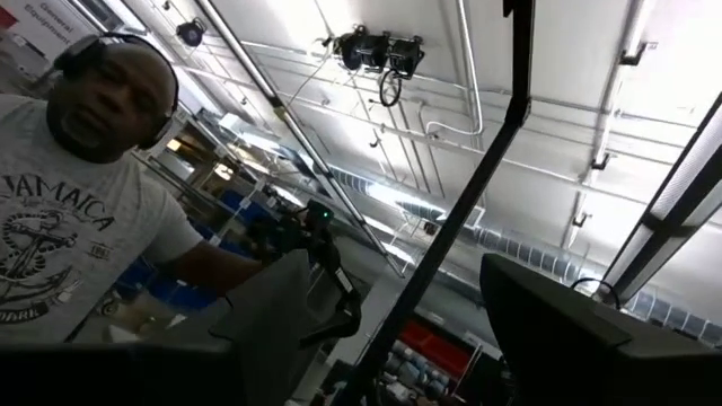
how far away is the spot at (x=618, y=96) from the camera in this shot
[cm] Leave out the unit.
205.8
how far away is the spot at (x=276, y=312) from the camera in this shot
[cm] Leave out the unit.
7.9
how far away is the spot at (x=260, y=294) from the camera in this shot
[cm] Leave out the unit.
7.5
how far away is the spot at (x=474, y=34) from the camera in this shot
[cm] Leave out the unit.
223.3
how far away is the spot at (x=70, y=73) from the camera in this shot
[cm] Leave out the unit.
52.5
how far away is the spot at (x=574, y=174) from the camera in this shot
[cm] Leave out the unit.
273.9
